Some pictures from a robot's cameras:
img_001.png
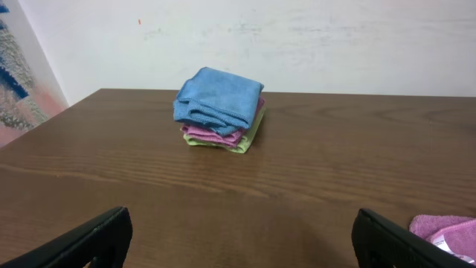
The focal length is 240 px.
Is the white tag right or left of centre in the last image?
right
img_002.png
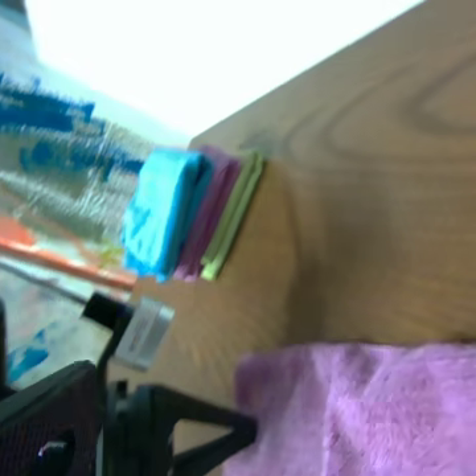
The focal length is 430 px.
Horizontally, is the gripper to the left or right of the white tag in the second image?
right
